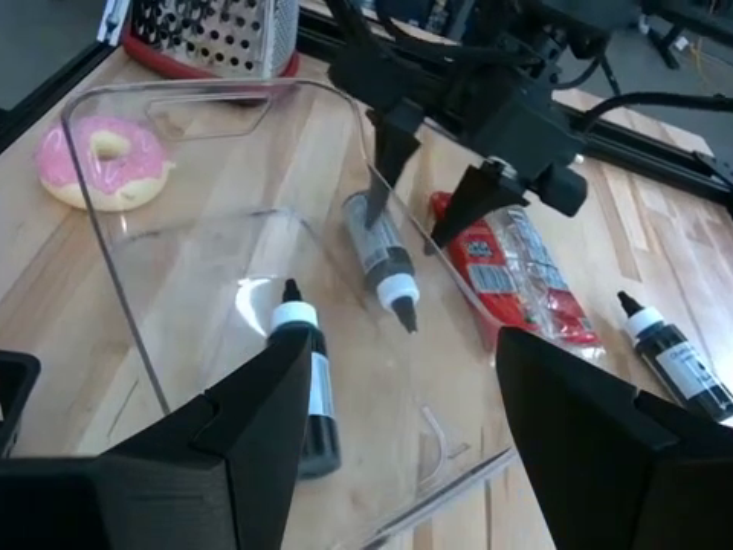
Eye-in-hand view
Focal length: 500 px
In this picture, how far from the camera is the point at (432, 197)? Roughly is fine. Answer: Around 44 cm.
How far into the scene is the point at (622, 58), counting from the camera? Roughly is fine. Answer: Maybe 339 cm.
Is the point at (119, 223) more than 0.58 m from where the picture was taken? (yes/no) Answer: no
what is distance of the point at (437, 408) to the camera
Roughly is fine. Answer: I'd estimate 32 cm.
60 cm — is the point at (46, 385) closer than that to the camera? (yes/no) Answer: yes
